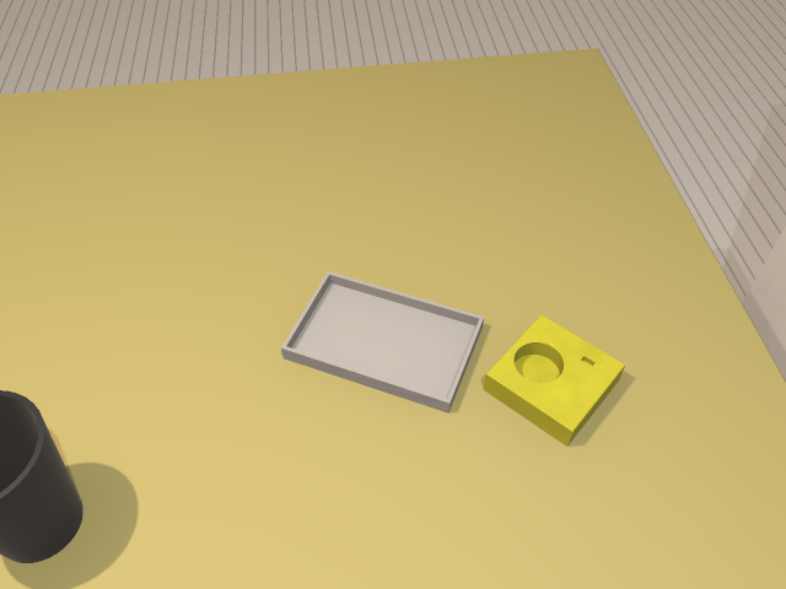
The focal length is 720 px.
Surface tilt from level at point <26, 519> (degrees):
83°
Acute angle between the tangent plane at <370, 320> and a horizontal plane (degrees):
0°
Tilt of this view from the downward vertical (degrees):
40°
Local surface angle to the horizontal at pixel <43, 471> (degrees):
83°
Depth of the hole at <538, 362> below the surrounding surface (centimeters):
1.4 centimetres
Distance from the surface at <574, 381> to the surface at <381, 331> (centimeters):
13.9 centimetres
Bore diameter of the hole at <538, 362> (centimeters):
3.3 centimetres
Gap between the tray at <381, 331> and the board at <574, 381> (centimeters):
1.6 centimetres
